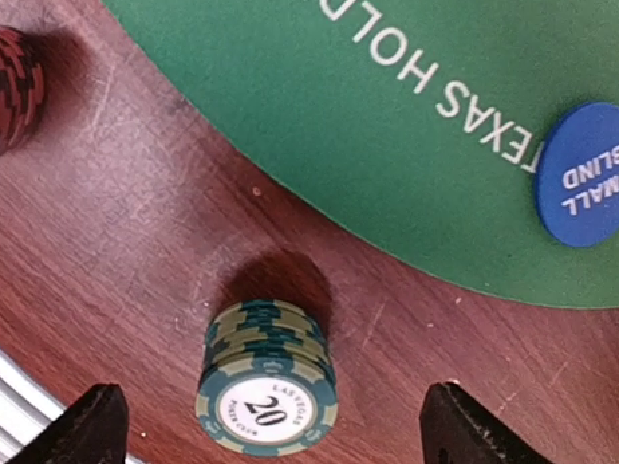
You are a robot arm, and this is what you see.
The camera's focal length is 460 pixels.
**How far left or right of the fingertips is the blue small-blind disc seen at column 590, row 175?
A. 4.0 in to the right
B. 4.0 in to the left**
A

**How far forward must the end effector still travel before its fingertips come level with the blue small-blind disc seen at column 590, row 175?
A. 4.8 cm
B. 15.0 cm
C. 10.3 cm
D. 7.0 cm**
A

